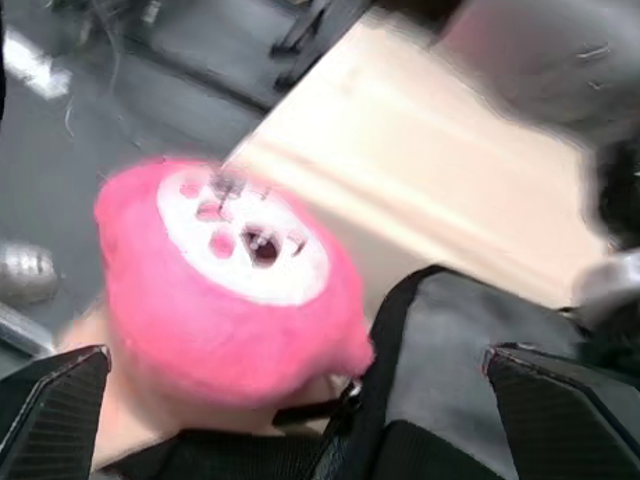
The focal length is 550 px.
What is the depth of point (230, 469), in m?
0.194
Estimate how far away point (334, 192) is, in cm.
29.9
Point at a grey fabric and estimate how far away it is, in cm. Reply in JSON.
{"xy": [461, 316], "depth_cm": 24.3}
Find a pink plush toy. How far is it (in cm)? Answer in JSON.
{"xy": [234, 295], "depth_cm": 18.2}
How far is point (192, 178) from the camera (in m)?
0.213
